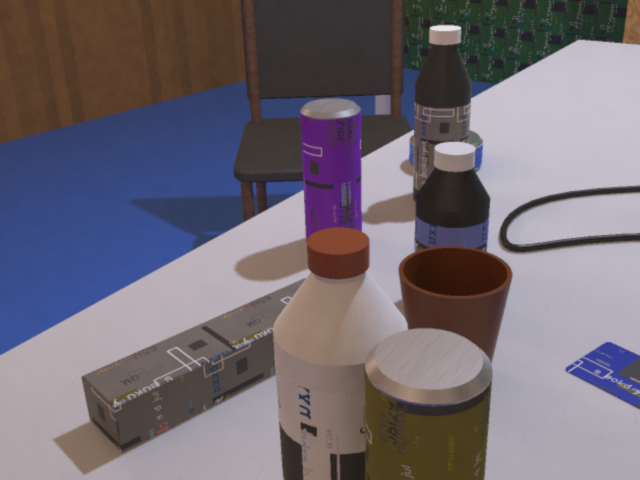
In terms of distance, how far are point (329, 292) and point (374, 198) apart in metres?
0.473

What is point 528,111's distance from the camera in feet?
3.620

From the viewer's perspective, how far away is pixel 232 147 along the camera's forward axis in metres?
3.348

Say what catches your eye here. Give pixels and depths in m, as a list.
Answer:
- bottle (440, 101): 0.752 m
- can (331, 164): 0.671 m

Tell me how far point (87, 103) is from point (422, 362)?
3.709 m

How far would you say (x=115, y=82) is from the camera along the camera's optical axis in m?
3.840

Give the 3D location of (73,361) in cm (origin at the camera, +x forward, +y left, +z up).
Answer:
(56.7, 18.1, -8.9)

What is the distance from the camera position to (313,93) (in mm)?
2075

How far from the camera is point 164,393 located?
0.481 m

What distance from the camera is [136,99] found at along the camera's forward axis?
155.64 inches

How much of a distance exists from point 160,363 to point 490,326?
0.212 metres

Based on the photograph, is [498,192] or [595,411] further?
[498,192]

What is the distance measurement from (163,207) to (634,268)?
226.0cm

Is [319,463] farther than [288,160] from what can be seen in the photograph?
No

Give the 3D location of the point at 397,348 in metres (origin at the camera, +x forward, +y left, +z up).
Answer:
(0.329, -0.033, -0.046)

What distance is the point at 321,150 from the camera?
0.667 m

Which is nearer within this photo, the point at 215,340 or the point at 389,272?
the point at 215,340

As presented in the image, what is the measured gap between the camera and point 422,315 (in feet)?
1.586
